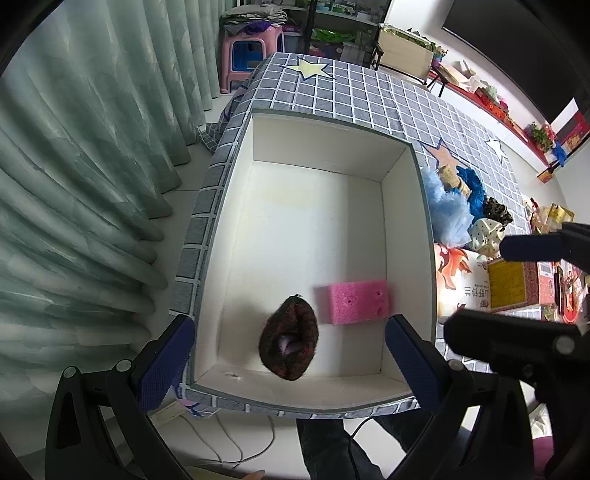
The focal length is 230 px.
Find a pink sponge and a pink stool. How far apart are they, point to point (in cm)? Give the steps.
Pink sponge: at (355, 302), depth ≈ 24.0 cm
Pink stool: at (236, 75), depth ≈ 100.9 cm
Offset in the image plane ≈ 115.4 cm
Depth offset = 100.9 − 24.0 = 76.9 cm
Straight-line distance = √(offset in the image plane² + depth offset²) = √(115.4² + 76.9²) = 138.7 cm
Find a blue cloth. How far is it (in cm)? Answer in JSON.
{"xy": [476, 200], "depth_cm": 28.6}
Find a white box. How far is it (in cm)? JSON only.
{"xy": [324, 202], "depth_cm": 29.7}
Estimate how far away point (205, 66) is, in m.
0.789
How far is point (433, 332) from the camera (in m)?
0.164
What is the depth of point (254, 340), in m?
0.234
